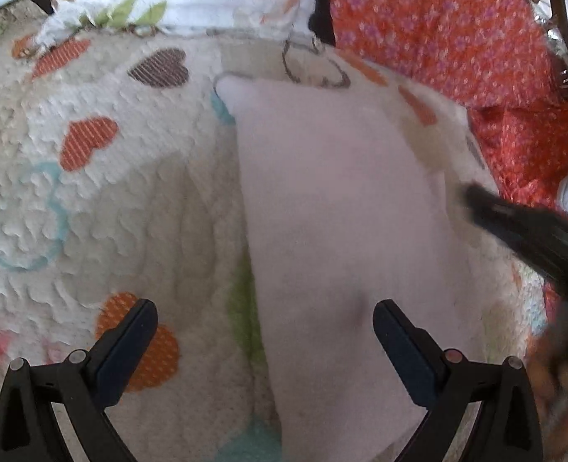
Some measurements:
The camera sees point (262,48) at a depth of 0.269m.
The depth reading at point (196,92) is 0.209m.
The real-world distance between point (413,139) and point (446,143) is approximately 0.102m.
